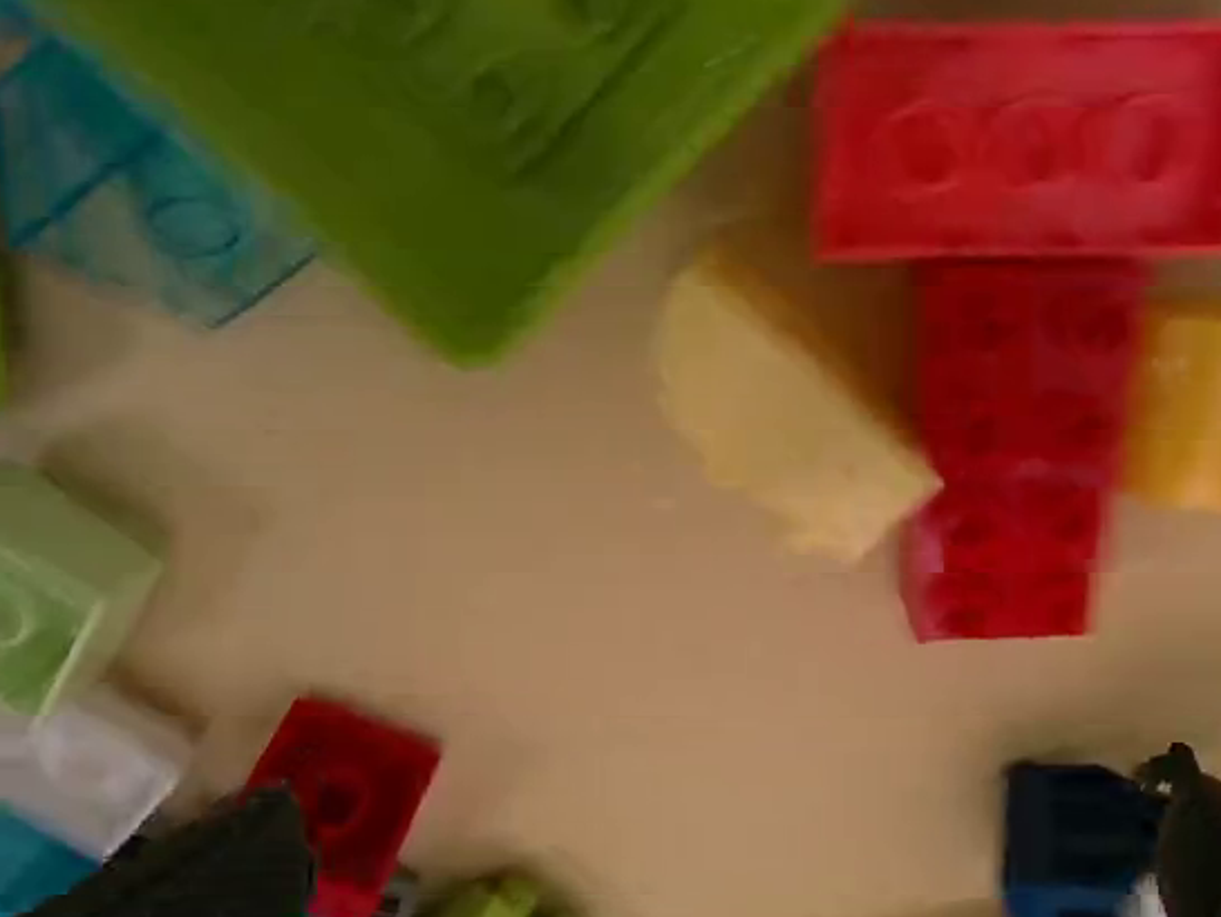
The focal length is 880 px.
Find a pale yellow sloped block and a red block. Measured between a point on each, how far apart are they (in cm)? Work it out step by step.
Pale yellow sloped block: pixel (783, 428), depth ≈ 12.5 cm
Red block: pixel (1020, 137), depth ≈ 12.4 cm
Difference in the image plane ≈ 5.4 cm
Depth difference = 12.5 − 12.4 = 0.1 cm
Distance = √(difference in the image plane² + depth difference²) = √(5.4² + 0.1²) = 5.4 cm
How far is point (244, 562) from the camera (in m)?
0.17
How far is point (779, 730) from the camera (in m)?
0.19
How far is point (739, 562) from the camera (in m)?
0.17
